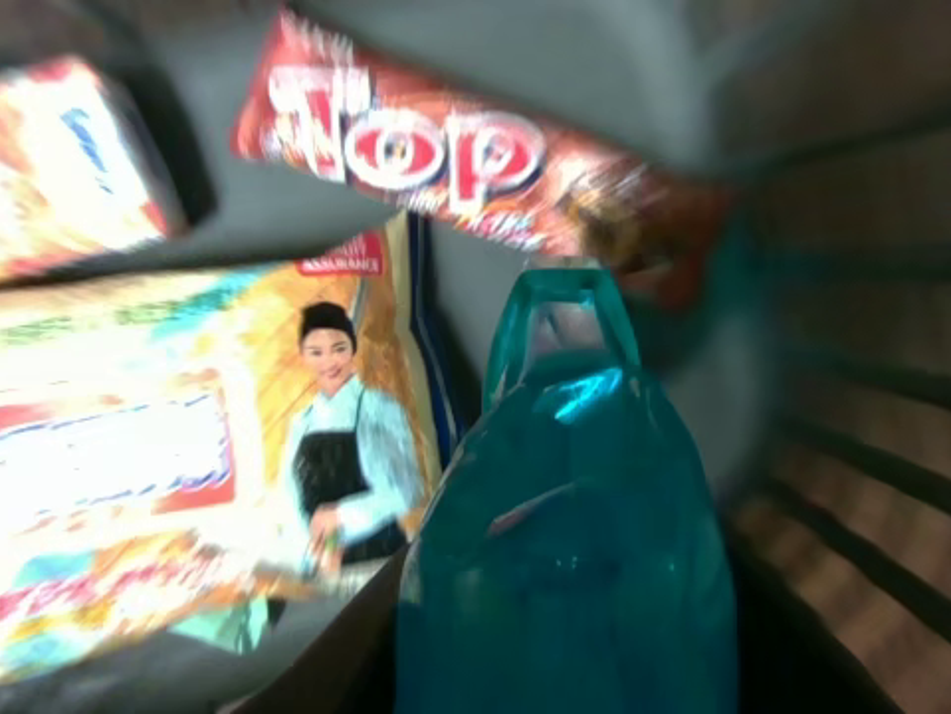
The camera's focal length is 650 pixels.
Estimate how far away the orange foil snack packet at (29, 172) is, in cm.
18.5
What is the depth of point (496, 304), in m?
0.24
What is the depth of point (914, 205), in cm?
16.2
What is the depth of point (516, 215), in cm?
22.4
